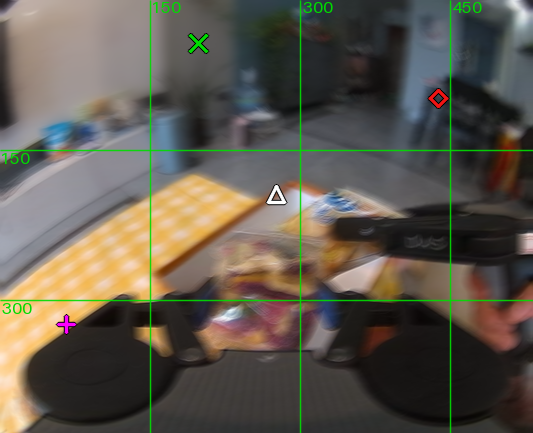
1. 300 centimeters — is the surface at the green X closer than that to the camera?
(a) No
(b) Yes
b
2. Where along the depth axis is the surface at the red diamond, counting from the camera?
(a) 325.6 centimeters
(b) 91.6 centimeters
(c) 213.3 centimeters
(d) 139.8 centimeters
c
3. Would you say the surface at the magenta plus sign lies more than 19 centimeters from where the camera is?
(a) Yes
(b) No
a
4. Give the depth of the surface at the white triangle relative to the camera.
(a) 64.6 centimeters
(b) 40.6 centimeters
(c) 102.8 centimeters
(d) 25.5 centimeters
b
